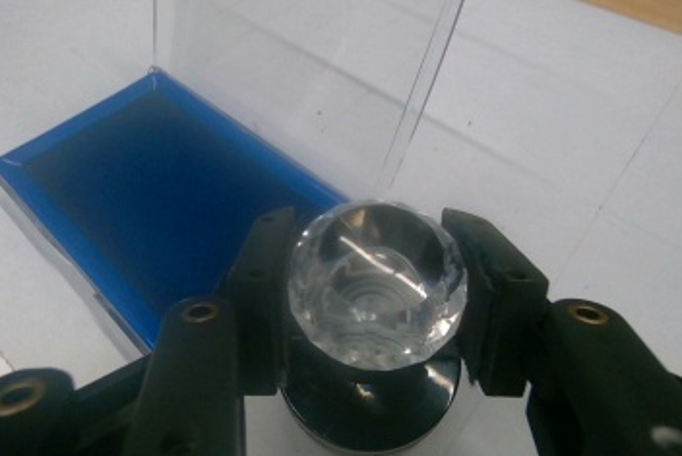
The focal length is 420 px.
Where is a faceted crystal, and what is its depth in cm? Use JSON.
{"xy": [376, 280], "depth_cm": 8.3}
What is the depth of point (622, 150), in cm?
19.1
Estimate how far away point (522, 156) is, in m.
0.190
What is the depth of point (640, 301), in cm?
15.0
